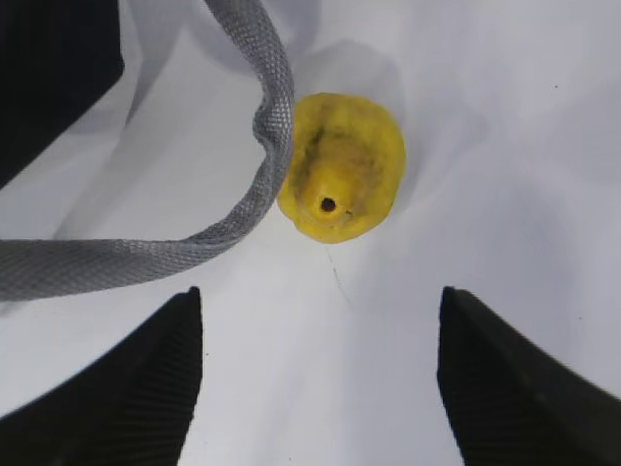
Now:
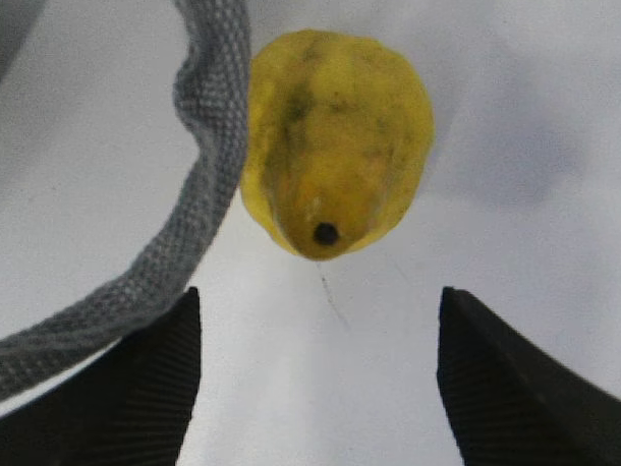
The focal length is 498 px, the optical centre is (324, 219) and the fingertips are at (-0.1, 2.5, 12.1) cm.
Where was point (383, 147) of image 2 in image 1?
[366, 158]
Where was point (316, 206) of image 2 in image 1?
[322, 187]
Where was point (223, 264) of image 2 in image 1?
[263, 252]
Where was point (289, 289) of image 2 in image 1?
[309, 275]
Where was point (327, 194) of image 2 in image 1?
[329, 181]
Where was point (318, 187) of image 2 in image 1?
[324, 177]
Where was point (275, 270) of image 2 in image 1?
[299, 259]
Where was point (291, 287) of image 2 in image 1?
[311, 273]
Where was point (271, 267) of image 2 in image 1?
[295, 256]
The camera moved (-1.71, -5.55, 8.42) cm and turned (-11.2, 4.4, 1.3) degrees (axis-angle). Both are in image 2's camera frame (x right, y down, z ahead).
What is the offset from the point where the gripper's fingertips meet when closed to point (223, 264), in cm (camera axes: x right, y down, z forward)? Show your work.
Match in image 1: (263, 252)
Lens distortion: small
With the camera's turn undone = (263, 252) rotated by (11.2, -4.4, -1.3) degrees = (223, 156)
Disparity in y = 156 − 264 = -108 px
Pixels from centre = 156 − 219 = -63 px
Depth = (focal length × move down − pixels from centre × move ahead) / disparity = (498 × (-5.55) − (-63) × 8.42) / (-108) = (-2763.9 − (-530.46)) / (-108) = -2233.44 / (-108) = 20.7 cm
Right of the camera = (x − centre x) × depth / focal length = (223 − 324) × 20.7 / 498 = -4.2 cm
Down from the camera = (y − centre y) × depth / focal length = (264 − 219) × 20.7 / 498 = 1.9 cm
Offset = (right, down, depth) − fingertips = (-4.2, 1.9, 20.7) − (-0.1, 2.5, 12.1) = (-4.1, -0.6, 8.6) cm
Between the fingers? no
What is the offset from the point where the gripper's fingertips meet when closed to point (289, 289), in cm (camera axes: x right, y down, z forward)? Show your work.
Match in image 1: (309, 275)
Lens distortion: small
With the camera's turn undone = (309, 275) rotated by (11.2, -4.4, -1.3) degrees = (271, 178)
Disparity in y = 178 − 289 = -111 px
Pixels from centre = 178 − 219 = -41 px
Depth = (focal length × move down − pixels from centre × move ahead) / disparity = (498 × (-5.55) − (-41) × 8.42) / (-111) = (-2763.9 − (-345.22)) / (-111) = -2418.68 / (-111) = 21.8 cm
Right of the camera = (x − centre x) × depth / focal length = (289 − 324) × 21.8 / 498 = -1.5 cm
Down from the camera = (y − centre y) × depth / focal length = (289 − 219) × 21.8 / 498 = 3.1 cm
Offset = (right, down, depth) − fingertips = (-1.5, 3.1, 21.8) − (-0.1, 2.5, 12.1) = (-1.4, 0.6, 9.7) cm
Between the fingers? no
